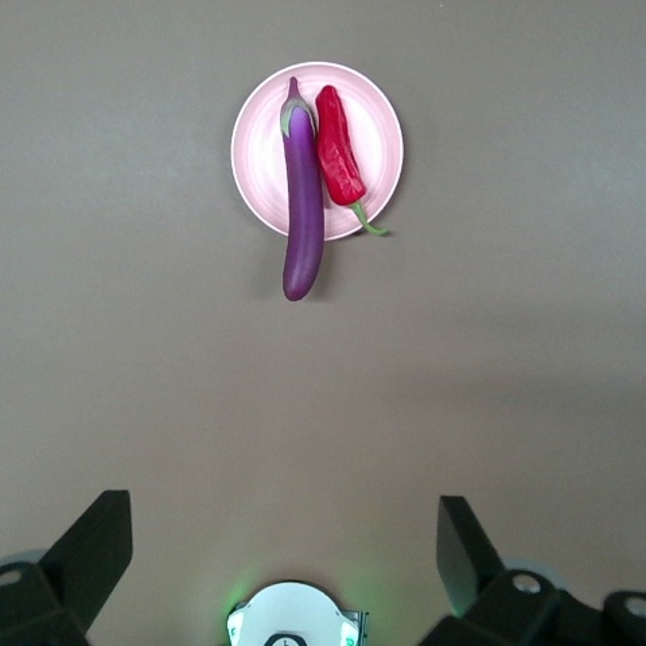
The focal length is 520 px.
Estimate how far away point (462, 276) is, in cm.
64.2
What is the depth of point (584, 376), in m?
0.66
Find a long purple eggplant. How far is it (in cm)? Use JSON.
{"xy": [306, 236], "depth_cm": 57.7}
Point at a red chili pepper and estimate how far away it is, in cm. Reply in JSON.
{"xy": [338, 167], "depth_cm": 58.6}
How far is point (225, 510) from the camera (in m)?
0.73
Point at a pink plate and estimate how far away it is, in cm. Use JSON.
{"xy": [374, 127], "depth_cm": 60.5}
